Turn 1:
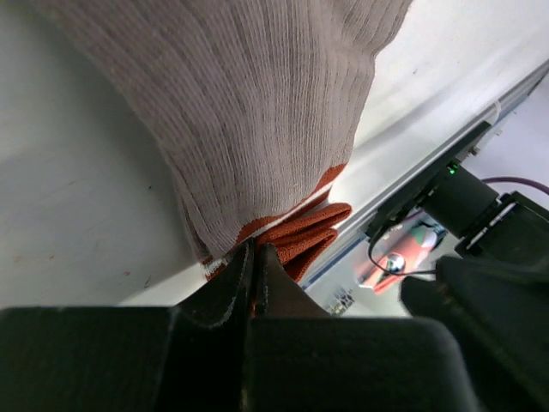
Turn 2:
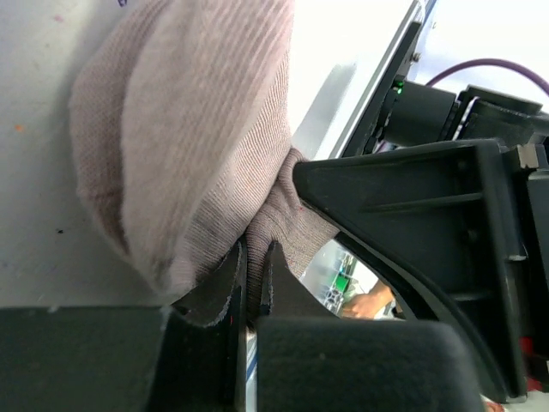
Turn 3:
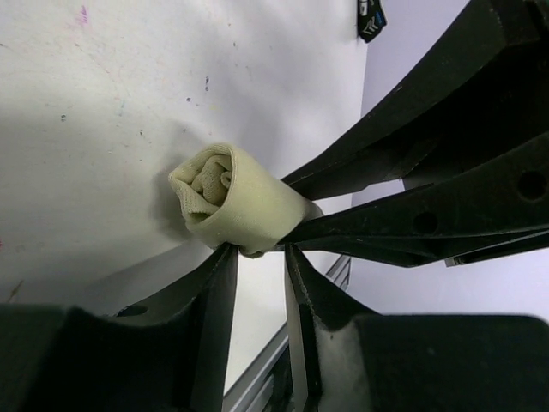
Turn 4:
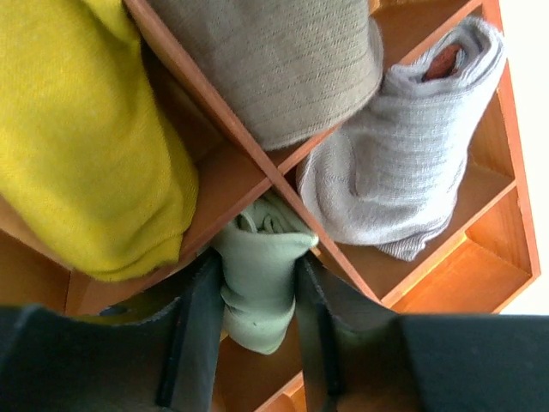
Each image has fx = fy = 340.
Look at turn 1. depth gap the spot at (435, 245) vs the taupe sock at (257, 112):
65.1 centimeters
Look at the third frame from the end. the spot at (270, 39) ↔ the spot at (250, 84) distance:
1.3 centimeters
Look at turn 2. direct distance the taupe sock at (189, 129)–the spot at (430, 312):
14.7 centimeters
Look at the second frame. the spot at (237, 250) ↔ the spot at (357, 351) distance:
9.8 centimeters
